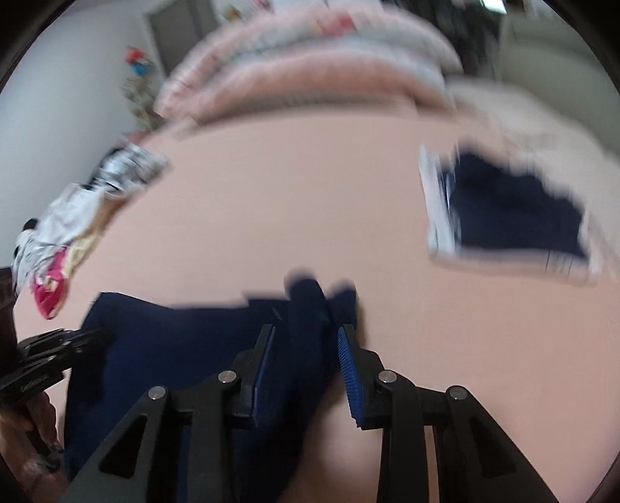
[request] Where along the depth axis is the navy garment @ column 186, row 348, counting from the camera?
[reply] about 16.1 centimetres
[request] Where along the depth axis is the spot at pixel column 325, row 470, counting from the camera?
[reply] about 11.1 centimetres
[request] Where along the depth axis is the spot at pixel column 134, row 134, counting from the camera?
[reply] about 149.3 centimetres
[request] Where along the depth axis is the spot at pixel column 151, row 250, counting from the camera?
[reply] about 28.0 centimetres
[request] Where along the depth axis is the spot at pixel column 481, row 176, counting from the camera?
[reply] about 19.5 centimetres
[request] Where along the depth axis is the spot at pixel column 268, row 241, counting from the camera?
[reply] about 24.3 centimetres
